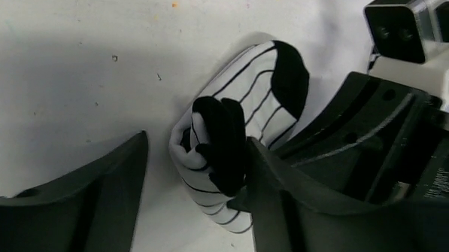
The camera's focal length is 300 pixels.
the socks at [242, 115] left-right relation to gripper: Right
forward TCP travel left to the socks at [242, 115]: 1.0 cm
